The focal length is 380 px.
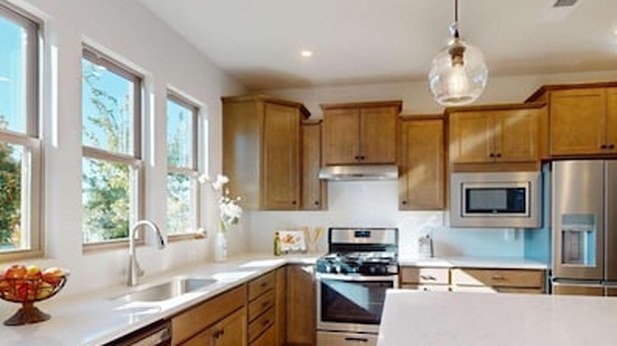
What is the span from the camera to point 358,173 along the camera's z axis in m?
3.78

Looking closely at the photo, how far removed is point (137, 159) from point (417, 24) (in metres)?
2.23

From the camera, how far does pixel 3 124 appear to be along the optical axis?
1.93 m

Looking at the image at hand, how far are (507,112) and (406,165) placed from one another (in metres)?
1.03

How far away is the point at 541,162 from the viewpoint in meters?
3.40

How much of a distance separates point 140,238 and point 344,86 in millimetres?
2663

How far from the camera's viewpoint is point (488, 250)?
12.3 ft

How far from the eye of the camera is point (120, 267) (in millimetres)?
2420

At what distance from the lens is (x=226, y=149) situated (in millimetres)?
3985

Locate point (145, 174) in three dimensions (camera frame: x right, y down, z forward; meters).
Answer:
(-1.13, 0.03, 2.81)

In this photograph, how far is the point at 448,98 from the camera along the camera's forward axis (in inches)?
70.7

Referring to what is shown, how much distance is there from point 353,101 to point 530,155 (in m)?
1.88

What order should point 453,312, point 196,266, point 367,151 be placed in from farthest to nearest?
1. point 367,151
2. point 196,266
3. point 453,312

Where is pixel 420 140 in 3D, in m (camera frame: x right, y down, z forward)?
(1.13, -0.31, 3.81)

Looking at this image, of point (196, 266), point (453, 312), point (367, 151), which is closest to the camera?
point (453, 312)

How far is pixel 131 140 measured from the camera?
9.13 ft

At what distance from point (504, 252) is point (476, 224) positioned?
598mm

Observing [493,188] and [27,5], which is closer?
[27,5]

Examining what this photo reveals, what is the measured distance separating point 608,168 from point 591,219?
431 millimetres

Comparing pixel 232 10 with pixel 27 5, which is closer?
pixel 27 5

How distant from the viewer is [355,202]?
417 centimetres

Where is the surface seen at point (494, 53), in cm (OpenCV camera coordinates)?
(166, -104, 340)

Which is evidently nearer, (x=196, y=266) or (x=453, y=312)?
(x=453, y=312)
